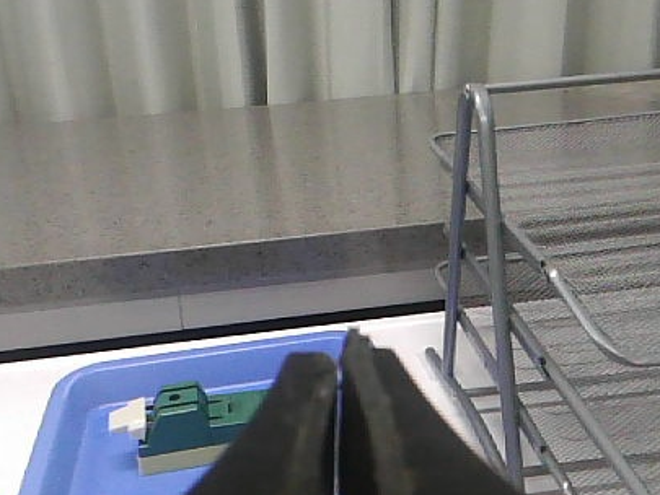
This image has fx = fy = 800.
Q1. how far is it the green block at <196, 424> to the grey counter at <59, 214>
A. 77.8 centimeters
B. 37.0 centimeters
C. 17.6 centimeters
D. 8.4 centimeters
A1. B

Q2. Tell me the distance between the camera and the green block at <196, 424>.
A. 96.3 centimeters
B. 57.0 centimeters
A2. B

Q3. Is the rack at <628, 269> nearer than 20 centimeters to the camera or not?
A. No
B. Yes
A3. A

